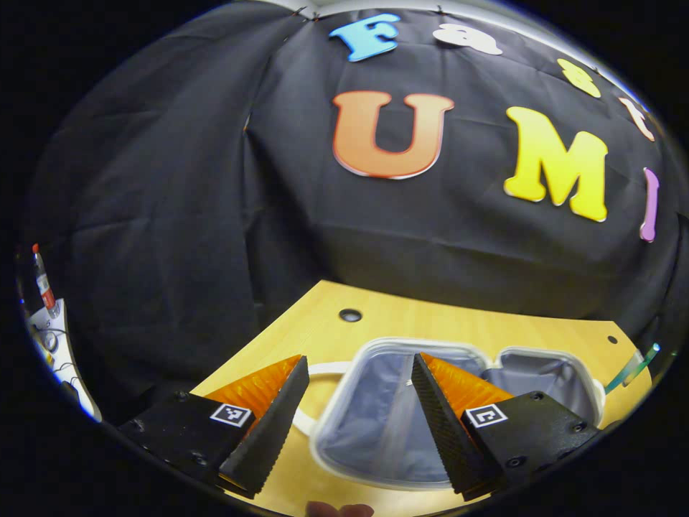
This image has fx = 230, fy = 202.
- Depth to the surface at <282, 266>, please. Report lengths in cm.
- 63.1 cm.
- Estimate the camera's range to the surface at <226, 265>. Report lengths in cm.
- It's roughly 53.5 cm from the lens.
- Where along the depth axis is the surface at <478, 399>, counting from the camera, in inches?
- Its depth is about 2.8 in.
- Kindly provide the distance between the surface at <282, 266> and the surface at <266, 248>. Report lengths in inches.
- 2.8 in
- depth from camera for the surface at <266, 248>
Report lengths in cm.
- It's about 61.1 cm away.
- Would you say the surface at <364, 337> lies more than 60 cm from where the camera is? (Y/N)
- N.
